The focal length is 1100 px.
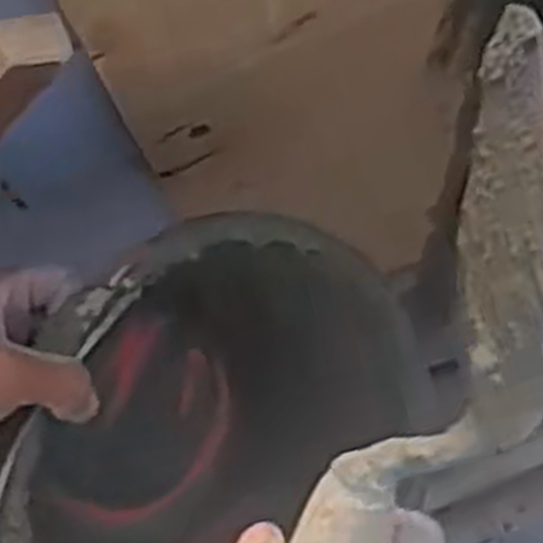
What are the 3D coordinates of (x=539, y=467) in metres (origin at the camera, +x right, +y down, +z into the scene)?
(0.355, 0.258, 1.481)

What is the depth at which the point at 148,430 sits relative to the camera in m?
0.73

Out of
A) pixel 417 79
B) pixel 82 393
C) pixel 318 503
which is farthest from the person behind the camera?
pixel 417 79

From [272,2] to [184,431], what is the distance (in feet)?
1.00

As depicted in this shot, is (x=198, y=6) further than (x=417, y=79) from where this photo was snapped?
No

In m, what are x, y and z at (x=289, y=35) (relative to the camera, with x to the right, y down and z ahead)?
(0.010, -0.133, 0.611)

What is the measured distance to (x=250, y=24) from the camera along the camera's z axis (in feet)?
1.88

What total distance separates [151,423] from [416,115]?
0.886ft

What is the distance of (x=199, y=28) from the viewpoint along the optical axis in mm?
551

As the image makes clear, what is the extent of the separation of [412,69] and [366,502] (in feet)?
1.33

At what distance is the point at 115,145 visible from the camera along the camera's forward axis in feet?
2.35

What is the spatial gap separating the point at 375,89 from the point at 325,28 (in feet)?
0.33

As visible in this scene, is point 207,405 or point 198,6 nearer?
point 198,6

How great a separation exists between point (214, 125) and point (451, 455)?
37.2 cm

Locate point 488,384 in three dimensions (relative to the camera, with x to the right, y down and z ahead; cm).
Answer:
(6.8, 3.5, 34.9)

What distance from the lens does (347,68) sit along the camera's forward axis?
26.49 inches

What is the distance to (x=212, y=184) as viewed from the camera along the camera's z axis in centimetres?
75.4

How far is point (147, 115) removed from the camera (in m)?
0.63

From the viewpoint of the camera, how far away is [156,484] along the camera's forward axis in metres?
0.73

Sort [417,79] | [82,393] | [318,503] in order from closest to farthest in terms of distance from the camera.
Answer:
1. [318,503]
2. [82,393]
3. [417,79]

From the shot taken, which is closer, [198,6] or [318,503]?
[318,503]

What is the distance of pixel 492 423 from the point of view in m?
0.35

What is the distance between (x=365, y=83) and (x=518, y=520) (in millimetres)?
938
